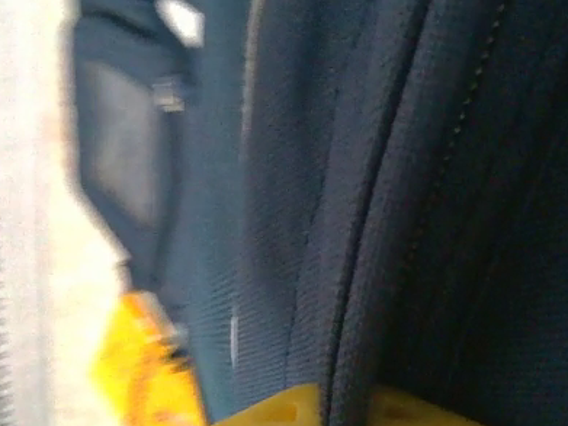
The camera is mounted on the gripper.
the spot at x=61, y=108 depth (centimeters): 51.1
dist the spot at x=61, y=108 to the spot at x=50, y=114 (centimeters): 2.8
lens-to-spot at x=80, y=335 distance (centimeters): 63.6
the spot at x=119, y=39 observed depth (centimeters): 30.4
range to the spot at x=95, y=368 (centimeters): 60.1
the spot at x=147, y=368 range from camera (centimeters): 51.0
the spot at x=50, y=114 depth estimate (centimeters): 53.1
